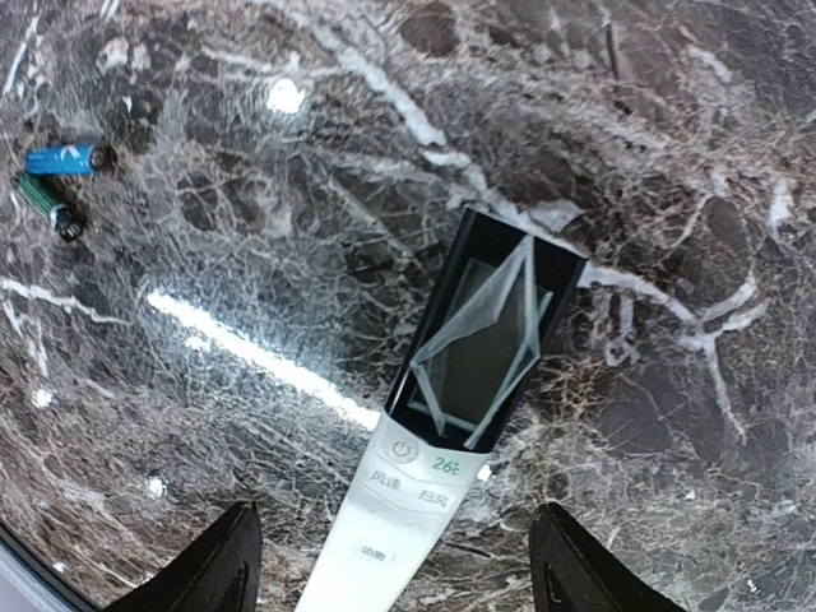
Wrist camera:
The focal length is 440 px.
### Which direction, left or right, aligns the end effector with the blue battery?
left

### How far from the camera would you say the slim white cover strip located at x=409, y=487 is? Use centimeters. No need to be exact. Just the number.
10

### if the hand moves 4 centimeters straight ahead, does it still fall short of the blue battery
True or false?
True

